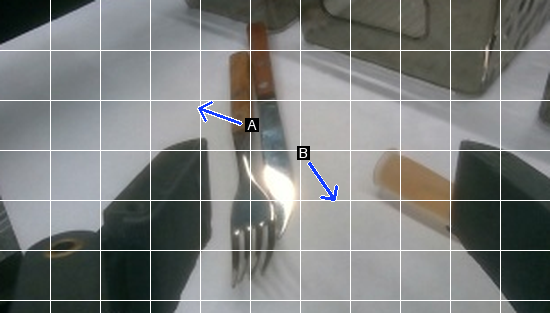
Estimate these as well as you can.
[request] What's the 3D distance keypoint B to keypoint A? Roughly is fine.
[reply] 0.13 m
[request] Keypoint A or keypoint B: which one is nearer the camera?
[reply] Keypoint B
